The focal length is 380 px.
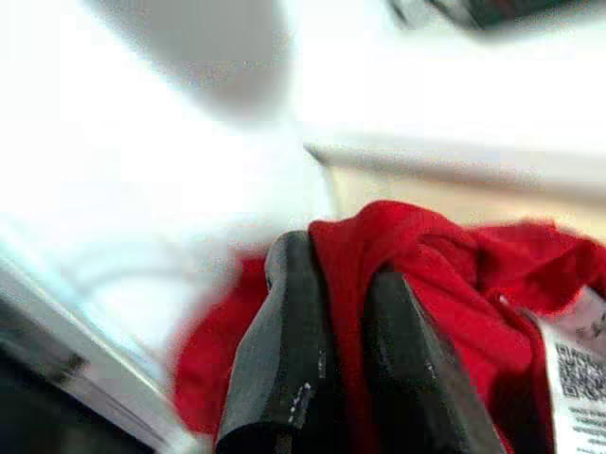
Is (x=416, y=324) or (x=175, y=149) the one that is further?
(x=175, y=149)

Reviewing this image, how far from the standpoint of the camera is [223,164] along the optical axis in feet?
0.980

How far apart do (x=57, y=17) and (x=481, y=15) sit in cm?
34.7

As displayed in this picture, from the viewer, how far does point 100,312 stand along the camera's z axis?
242 millimetres

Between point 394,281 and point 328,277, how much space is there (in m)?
0.012

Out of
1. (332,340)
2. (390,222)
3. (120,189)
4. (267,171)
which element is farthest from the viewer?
(267,171)

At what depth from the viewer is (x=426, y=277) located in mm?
90

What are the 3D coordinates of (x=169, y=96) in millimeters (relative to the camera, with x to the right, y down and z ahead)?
(-87, -83, 252)

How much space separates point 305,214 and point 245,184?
0.104m

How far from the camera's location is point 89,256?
22.9 cm

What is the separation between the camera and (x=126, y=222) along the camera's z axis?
0.798 feet

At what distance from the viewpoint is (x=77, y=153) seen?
0.696ft

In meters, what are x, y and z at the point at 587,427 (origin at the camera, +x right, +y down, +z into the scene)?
(0.068, 0.049, 0.091)

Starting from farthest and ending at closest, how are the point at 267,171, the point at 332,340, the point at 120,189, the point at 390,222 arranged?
the point at 267,171 → the point at 120,189 → the point at 390,222 → the point at 332,340

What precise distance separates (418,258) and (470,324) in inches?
0.95

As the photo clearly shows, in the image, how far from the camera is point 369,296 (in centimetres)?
6.9

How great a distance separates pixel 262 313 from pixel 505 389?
69 mm

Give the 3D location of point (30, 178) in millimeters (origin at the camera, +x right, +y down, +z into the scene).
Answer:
(-140, -22, 197)

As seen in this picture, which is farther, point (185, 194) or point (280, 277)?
point (185, 194)

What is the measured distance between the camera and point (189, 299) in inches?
11.60

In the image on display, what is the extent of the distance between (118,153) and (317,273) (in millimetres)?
202

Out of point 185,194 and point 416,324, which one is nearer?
point 416,324

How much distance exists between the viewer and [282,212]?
14.70 inches
